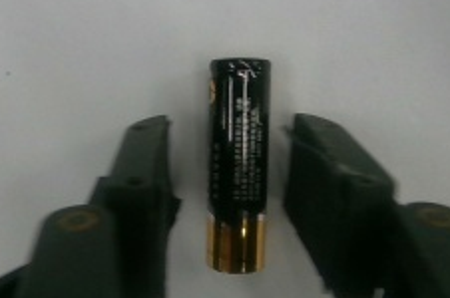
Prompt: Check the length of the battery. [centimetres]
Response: 4.8 cm

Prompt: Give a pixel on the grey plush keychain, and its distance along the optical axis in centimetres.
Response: not in frame

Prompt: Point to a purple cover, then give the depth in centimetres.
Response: no purple cover in this image

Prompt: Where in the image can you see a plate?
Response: not in frame

